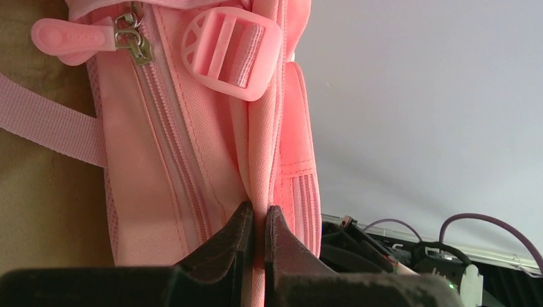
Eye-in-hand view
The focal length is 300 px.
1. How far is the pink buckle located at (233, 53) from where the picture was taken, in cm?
12.5 cm
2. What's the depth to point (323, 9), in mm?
613 mm
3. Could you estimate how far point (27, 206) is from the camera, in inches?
7.2 in
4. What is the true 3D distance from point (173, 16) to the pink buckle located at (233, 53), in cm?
3.1 cm
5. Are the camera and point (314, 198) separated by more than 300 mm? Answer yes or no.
no
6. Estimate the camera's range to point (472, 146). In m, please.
0.712 m
